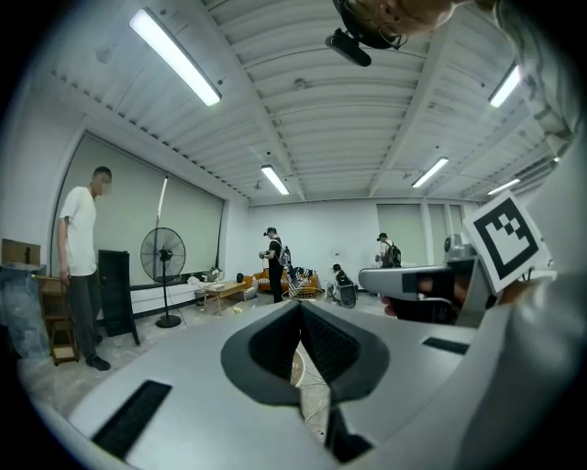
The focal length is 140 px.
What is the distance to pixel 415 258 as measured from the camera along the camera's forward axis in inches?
129.65

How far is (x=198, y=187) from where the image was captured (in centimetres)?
273.5

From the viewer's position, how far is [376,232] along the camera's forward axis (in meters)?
3.597

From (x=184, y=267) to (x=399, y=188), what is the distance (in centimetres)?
577.4

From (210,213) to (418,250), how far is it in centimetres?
590.9

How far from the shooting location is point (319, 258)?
382.4cm

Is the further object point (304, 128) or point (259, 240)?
point (259, 240)

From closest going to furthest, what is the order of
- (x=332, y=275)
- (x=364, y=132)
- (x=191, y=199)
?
(x=364, y=132) < (x=191, y=199) < (x=332, y=275)

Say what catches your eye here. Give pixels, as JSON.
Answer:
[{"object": "fan", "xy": [163, 258]}]

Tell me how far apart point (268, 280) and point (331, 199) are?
9.415ft

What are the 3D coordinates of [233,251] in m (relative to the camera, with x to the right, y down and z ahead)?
(-1.744, 0.478, 3.669)

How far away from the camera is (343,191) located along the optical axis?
376.7 cm

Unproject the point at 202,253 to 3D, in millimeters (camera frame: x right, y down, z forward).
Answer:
(-2225, 450, 2918)

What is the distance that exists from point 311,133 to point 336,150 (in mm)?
585

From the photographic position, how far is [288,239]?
409.0 cm

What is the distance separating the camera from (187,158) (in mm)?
2093

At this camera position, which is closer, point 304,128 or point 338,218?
point 304,128

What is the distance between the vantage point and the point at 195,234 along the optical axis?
2757 mm
